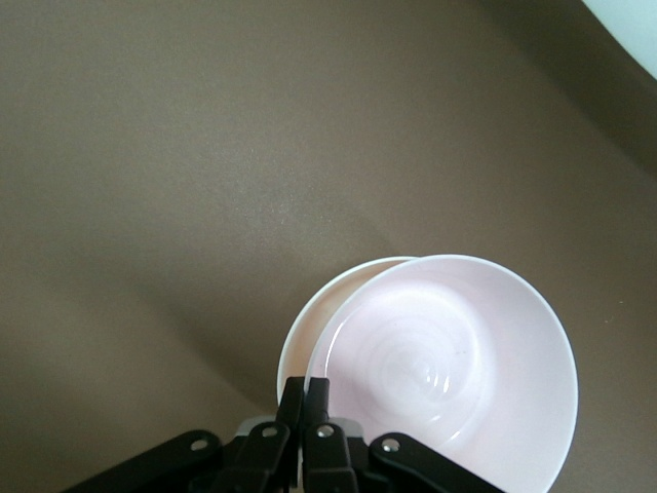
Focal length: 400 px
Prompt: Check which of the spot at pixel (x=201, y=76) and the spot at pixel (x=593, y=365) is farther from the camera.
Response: The spot at pixel (x=593, y=365)

